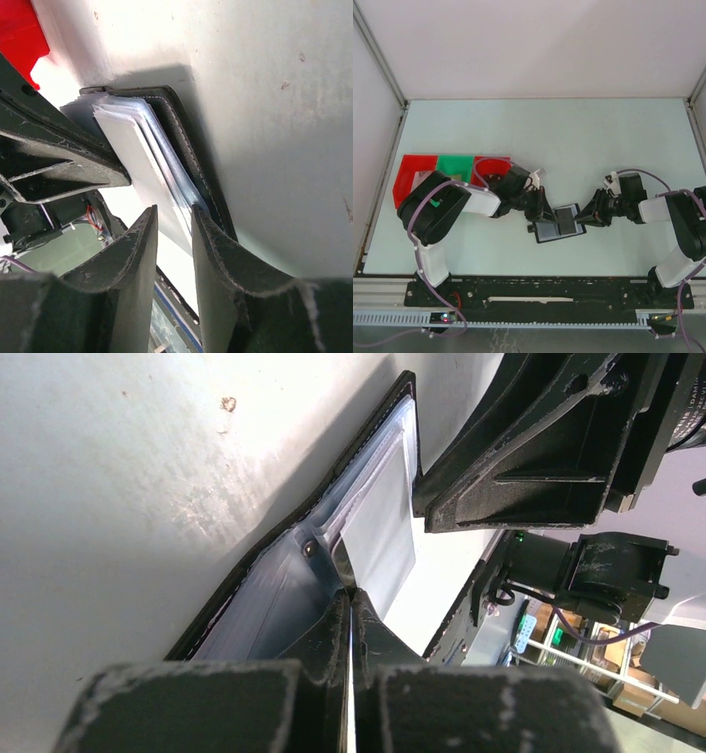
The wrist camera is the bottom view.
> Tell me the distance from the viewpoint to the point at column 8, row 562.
6.5 centimeters
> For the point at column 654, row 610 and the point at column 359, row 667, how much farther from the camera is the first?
25.9 centimeters
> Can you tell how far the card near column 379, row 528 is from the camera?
15.2 centimeters
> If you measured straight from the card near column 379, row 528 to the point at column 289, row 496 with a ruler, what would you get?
4.7 centimeters
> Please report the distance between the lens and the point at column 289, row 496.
11.8 centimeters
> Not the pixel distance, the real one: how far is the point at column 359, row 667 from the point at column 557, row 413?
13.5 centimeters
